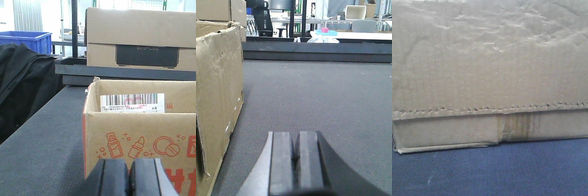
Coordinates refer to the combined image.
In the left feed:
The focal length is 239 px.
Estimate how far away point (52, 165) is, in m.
0.419
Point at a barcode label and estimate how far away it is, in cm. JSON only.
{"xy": [133, 103], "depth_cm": 34.2}
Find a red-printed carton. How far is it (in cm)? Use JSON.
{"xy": [183, 161], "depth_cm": 22.5}
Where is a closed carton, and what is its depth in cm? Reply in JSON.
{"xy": [147, 36], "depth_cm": 94.8}
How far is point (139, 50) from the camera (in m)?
0.953
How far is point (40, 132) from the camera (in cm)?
55.2
